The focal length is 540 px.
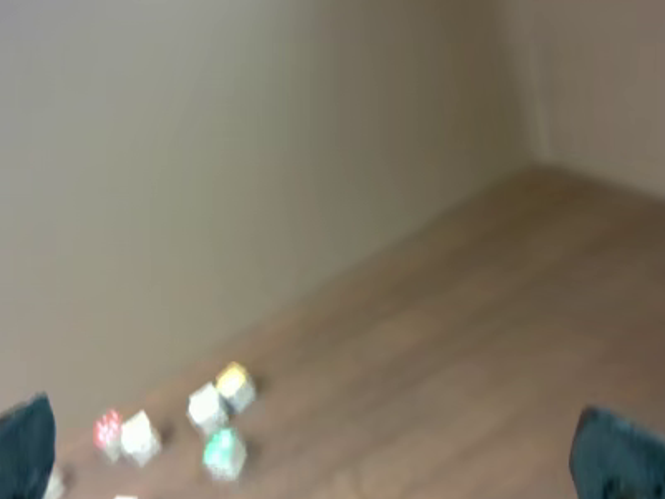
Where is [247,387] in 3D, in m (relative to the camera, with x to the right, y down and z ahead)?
(-0.098, 0.158, 0.619)

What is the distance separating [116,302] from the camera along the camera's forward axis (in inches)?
25.87

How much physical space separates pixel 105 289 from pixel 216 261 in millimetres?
138

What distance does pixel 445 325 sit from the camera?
0.61 meters

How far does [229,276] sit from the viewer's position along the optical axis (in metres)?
0.70

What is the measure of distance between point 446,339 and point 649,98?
1.172 feet

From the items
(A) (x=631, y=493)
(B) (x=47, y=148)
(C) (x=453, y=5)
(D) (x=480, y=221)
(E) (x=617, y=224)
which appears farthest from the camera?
(D) (x=480, y=221)

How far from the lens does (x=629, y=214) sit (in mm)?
648

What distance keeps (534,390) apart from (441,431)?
92mm

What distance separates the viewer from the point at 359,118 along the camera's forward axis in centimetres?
69.4

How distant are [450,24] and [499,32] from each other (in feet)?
0.27

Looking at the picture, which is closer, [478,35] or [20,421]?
[20,421]

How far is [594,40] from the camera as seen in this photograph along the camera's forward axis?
2.090 ft

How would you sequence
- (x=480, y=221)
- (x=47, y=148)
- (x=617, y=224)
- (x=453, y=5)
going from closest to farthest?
1. (x=47, y=148)
2. (x=617, y=224)
3. (x=453, y=5)
4. (x=480, y=221)

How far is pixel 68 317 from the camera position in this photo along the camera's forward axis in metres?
0.64

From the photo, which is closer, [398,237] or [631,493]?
[631,493]

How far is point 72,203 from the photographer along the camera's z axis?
593mm

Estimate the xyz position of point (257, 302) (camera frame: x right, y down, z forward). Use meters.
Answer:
(-0.103, 0.072, 0.736)

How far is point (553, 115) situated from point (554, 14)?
0.14m

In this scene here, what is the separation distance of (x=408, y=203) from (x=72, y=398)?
52.1cm

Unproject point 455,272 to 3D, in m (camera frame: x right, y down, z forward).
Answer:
(0.152, 0.029, 0.678)

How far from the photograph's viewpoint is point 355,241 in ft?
2.50

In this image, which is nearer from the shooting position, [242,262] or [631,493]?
[631,493]
